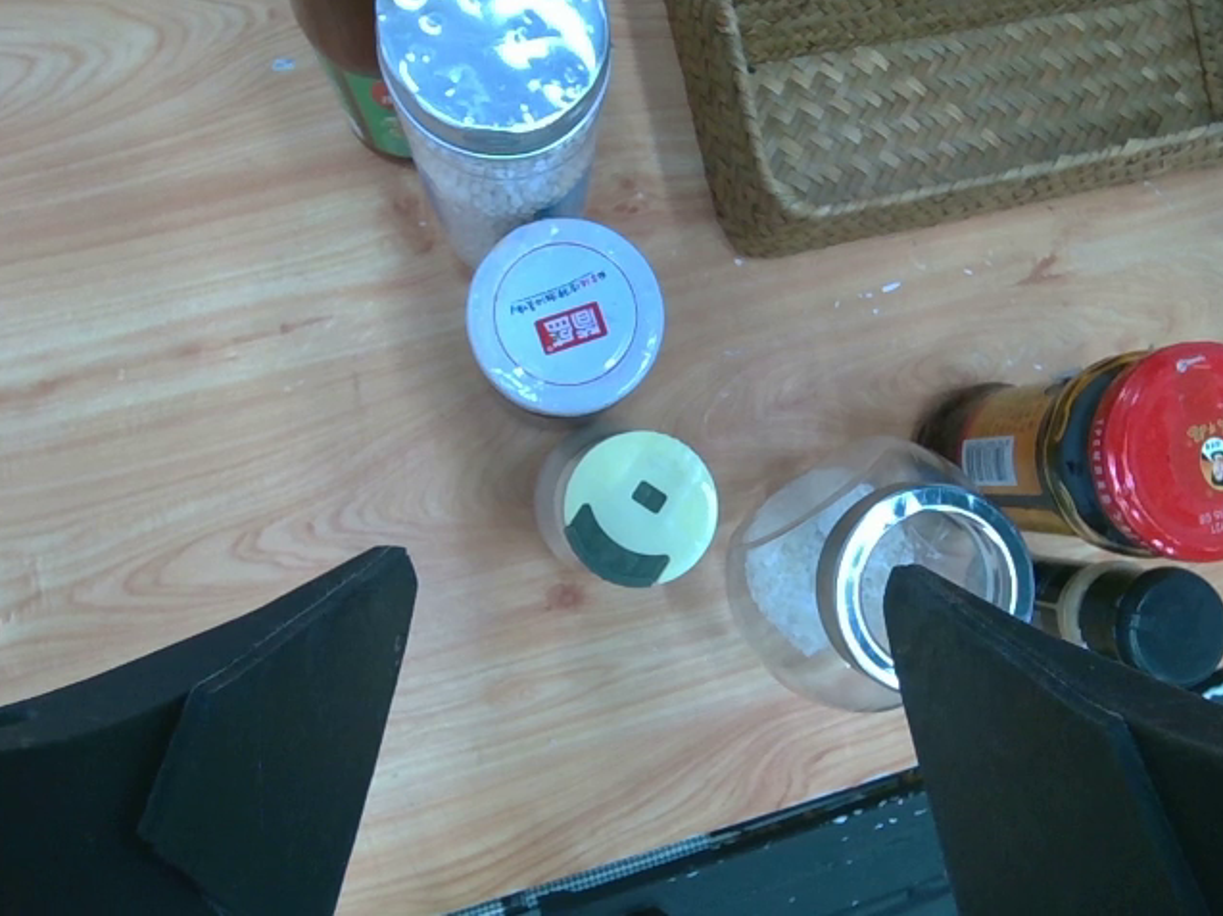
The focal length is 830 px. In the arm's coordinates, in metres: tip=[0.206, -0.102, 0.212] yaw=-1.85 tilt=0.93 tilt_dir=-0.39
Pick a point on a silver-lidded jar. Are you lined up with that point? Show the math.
Silver-lidded jar: at (494, 62)
Going straight down, the gripper lands at: (602, 542)
Gap right in the picture ~ -0.032 m
Gap up in the picture ~ 0.117 m
Picture right, in the arm's axes = (cos(yaw), sin(yaw)) = (cos(-1.85), sin(-1.85)) = (-0.276, -0.961)
Picture up, in the arm's axes = (-sin(yaw), cos(yaw)) = (0.961, -0.276)
Move = gap right * picture right + gap up * picture up = -0.032 * (-0.276, -0.961) + 0.117 * (0.961, -0.276) = (0.121, -0.002) m
Goal = tip + move = (0.206, -0.102) + (0.121, -0.002) = (0.327, -0.104) m
Distance to move = sqrt(0.121**2 + (-0.002)**2) = 0.121 m
Lined up (within 0.02 m)? 0.121 >= 0.02, so no
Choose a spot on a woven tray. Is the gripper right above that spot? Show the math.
Woven tray: at (901, 110)
Going straight down, the gripper lands at: (602, 542)
Gap right in the picture ~ 0.139 m
Gap up in the picture ~ 0.191 m
Picture right, in the arm's axes = (cos(yaw), sin(yaw)) = (cos(-1.85), sin(-1.85)) = (-0.276, -0.961)
Picture up, in the arm's axes = (-sin(yaw), cos(yaw)) = (0.961, -0.276)
Move = gap right * picture right + gap up * picture up = 0.139 * (-0.276, -0.961) + 0.191 * (0.961, -0.276) = (0.145, -0.186) m
Goal = tip + move = (0.206, -0.102) + (0.145, -0.186) = (0.351, -0.288) m
Distance to move = sqrt(0.145**2 + (-0.186)**2) = 0.236 m
Lined up (within 0.02 m)? 0.236 >= 0.02, so no
